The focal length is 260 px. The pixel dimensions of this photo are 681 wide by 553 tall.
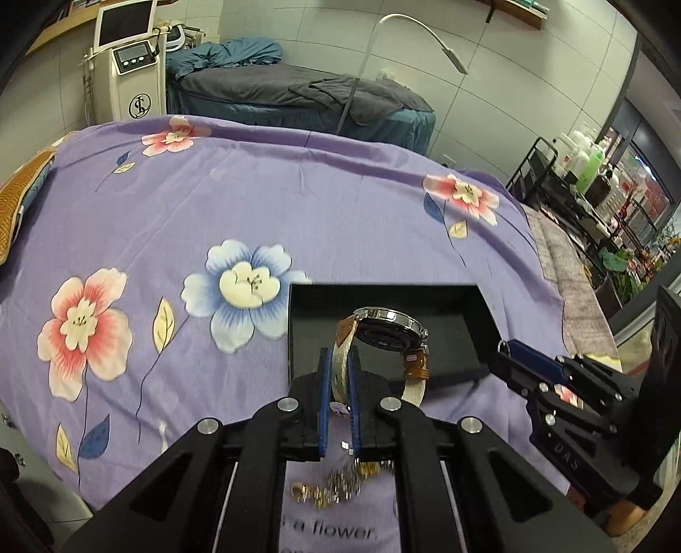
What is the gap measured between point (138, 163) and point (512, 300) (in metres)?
0.69

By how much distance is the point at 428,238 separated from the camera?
1.154 feet

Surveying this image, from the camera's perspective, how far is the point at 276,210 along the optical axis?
339 millimetres

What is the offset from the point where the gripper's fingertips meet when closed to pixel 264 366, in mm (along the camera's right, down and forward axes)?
(-66, 34, 85)

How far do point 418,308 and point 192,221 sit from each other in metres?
0.30

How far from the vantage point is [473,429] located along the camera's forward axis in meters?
0.06

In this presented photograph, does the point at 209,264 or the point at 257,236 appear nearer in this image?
the point at 209,264

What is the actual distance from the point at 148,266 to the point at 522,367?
36.9cm

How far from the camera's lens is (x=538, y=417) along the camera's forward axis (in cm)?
10.1

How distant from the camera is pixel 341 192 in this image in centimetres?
38.6

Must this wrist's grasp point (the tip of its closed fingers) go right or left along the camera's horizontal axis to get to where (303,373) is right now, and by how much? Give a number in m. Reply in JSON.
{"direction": "left", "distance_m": 0.032}

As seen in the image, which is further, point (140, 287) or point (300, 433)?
point (140, 287)

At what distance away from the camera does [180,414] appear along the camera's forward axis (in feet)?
0.53

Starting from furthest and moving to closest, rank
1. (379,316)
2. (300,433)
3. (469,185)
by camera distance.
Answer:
(469,185) > (379,316) > (300,433)

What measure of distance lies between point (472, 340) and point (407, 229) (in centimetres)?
17.9

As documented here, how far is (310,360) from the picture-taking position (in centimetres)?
22.6

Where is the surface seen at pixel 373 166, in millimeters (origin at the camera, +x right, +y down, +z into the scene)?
(59, -214, 421)

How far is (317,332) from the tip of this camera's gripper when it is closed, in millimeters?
116

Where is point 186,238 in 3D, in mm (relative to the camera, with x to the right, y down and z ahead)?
(-192, -61, 281)

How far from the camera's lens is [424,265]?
0.32 m

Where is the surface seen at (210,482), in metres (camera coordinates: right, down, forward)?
(-0.033, 0.050, 0.047)

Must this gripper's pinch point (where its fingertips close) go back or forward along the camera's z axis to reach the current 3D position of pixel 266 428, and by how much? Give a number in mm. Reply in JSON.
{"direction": "back", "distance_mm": 65}

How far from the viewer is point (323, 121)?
77.9 centimetres

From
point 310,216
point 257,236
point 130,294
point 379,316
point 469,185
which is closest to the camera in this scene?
point 379,316

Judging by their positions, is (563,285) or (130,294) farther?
(563,285)

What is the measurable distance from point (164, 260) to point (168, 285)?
0.04 m

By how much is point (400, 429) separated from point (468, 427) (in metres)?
0.02
